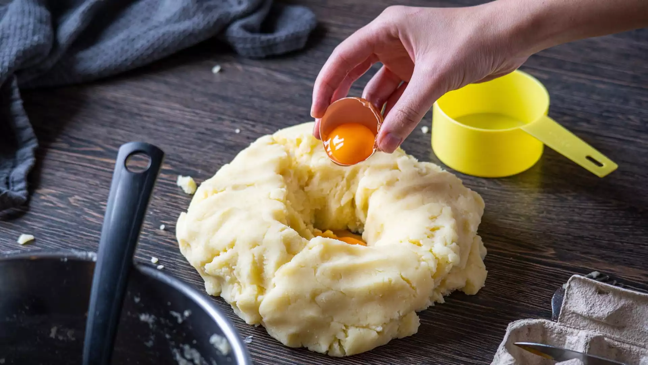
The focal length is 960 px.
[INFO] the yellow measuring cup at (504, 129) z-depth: 72.1 centimetres
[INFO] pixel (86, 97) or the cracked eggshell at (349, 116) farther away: Pixel (86, 97)
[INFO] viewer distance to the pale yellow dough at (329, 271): 62.2 centimetres
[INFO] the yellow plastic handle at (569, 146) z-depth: 72.8 centimetres
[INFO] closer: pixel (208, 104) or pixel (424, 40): Pixel (424, 40)
